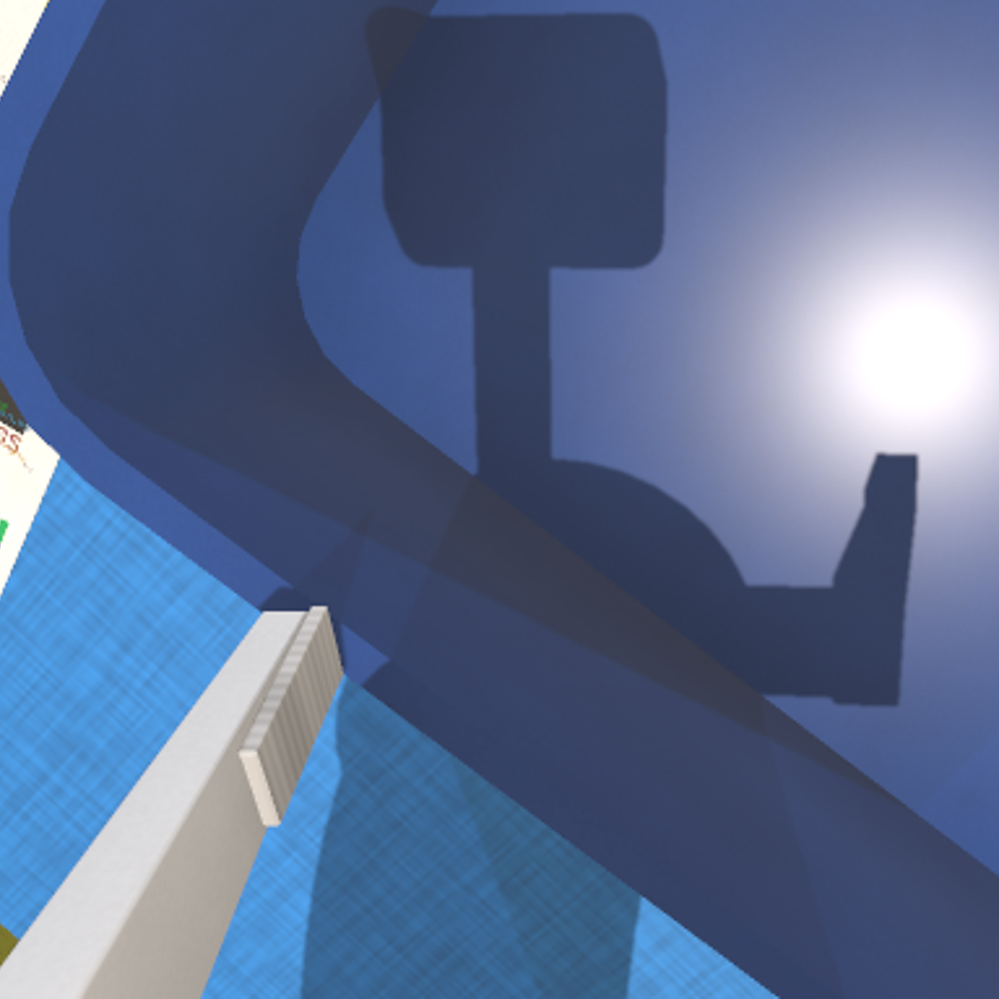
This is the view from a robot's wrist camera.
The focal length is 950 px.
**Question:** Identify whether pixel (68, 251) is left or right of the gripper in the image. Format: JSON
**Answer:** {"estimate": "left"}

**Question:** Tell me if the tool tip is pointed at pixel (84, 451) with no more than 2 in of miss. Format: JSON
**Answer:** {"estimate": false}

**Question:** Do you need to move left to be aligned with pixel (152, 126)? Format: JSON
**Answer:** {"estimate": true}

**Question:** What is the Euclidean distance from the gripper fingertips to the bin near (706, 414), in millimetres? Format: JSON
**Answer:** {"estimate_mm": 88}

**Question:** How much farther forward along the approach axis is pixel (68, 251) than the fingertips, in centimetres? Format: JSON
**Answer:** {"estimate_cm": 3.6}

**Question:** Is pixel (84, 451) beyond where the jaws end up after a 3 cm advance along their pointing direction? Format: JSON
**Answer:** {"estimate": false}

